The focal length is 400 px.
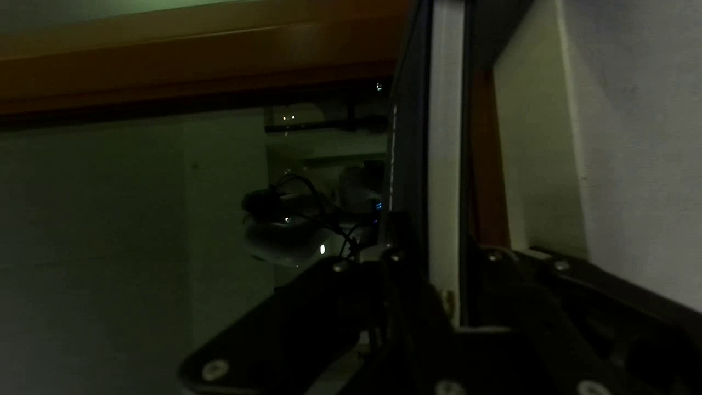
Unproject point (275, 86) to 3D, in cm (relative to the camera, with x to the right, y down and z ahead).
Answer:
(-8.6, -12.4, 44.2)

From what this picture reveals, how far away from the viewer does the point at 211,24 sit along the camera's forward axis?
338 millimetres

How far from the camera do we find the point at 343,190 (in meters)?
1.367

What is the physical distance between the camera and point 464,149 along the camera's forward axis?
0.127 metres

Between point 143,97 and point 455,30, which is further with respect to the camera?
point 143,97

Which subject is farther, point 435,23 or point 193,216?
point 193,216

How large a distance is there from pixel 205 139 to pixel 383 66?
4.040 metres

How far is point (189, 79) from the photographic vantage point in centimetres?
43.6

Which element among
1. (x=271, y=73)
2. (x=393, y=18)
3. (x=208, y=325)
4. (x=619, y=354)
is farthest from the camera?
(x=208, y=325)

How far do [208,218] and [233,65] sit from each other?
3.885m

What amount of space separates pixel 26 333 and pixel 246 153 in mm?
2374

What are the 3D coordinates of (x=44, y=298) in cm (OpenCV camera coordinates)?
(-179.5, 57.7, 233.6)

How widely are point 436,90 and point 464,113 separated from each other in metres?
0.012

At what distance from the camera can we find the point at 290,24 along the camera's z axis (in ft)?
1.093

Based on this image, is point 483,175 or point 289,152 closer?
point 483,175

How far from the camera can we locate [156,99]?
1.502 ft

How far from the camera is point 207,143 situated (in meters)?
4.118

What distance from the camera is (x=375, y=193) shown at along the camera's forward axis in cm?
135.1

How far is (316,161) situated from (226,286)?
161.9 cm

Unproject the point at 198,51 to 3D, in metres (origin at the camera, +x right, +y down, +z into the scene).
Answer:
(-0.141, -0.135, 0.367)

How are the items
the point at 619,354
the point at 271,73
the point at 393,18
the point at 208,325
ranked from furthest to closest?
1. the point at 208,325
2. the point at 271,73
3. the point at 393,18
4. the point at 619,354

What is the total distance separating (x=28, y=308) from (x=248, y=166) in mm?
2225

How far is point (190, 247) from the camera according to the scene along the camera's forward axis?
3.998 meters
